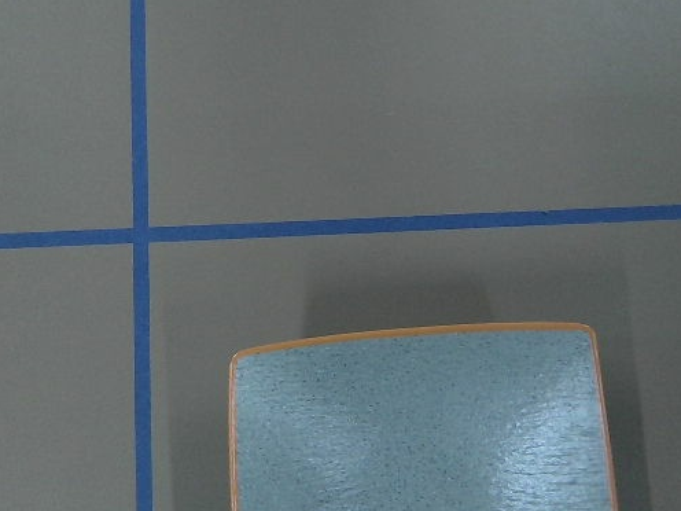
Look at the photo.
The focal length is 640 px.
Less than 30 centimeters from the camera: is that where pixel (73, 379) is?
A. No B. Yes
A. No
Depth estimate for pixel (606, 293), please.
A. 76.9 centimeters B. 247.5 centimeters C. 42.9 centimeters D. 138.0 centimeters
C. 42.9 centimeters
Determine whether pixel (188, 225) or pixel (239, 427) is closer to the camera.
A. pixel (239, 427) B. pixel (188, 225)
A. pixel (239, 427)
Is distance camera to pixel (490, 245) smaller than 110 centimeters?
A. No B. Yes
B. Yes
Estimate the camera's range to pixel (405, 158).
A. 43.2 centimeters B. 73.6 centimeters
A. 43.2 centimeters
How far from the camera would you say pixel (155, 374) is?
A. 41.7 centimeters B. 58.6 centimeters
A. 41.7 centimeters
